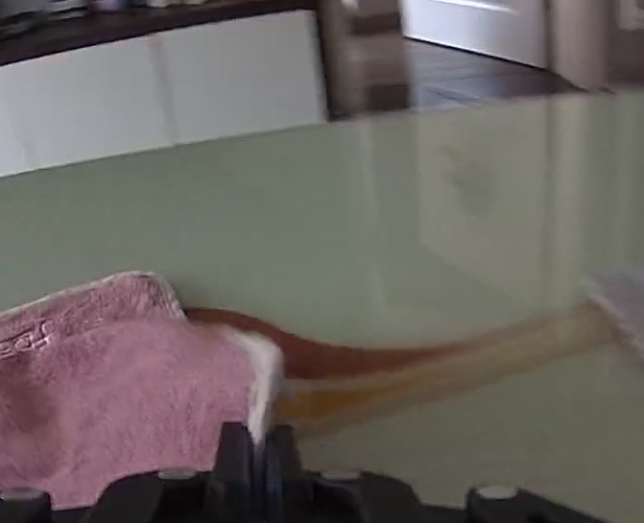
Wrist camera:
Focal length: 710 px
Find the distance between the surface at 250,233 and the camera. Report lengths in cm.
48.3 cm

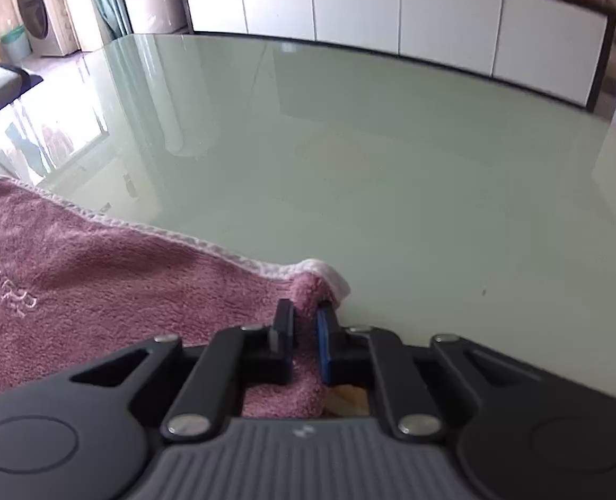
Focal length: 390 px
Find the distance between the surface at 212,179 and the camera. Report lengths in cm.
26.2 cm

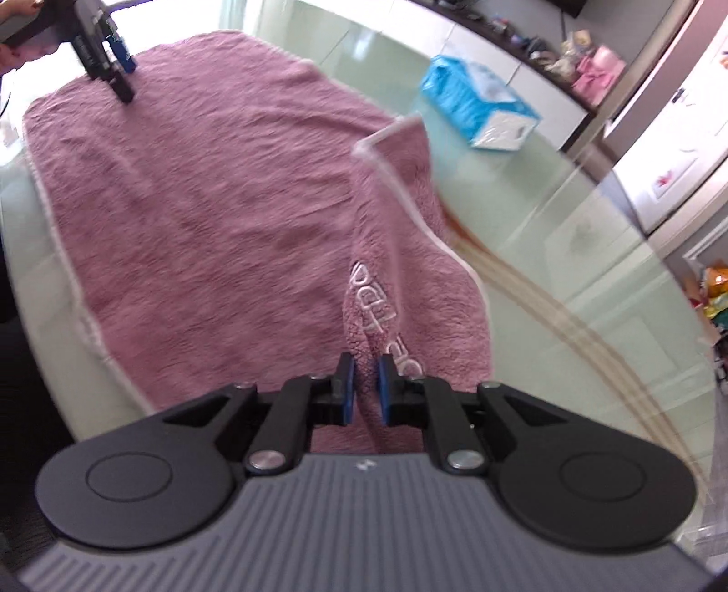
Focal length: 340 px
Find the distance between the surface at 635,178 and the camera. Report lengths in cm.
177.1 cm

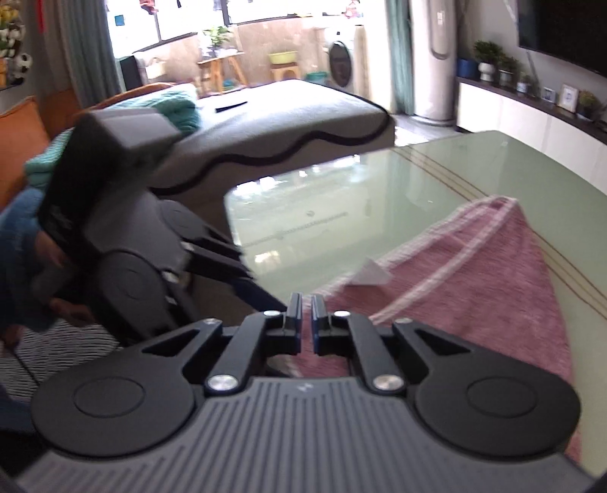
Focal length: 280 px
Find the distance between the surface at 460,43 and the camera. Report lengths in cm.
158.9 cm

